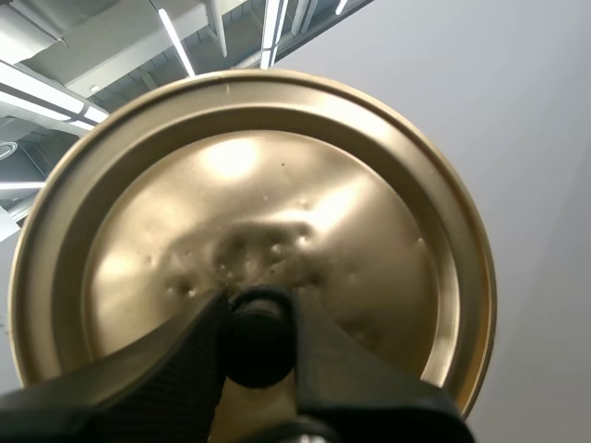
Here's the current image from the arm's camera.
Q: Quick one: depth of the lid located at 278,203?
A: Maybe 0.16 m.
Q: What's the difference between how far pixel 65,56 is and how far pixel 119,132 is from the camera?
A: Just about 2.55 m.
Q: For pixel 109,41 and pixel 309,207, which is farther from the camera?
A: Pixel 109,41 is further away.
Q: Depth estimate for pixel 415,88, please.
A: It's 0.45 m away.
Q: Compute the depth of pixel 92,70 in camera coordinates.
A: It's roughly 3.08 m from the lens.
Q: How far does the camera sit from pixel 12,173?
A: Roughly 3.32 m from the viewpoint.
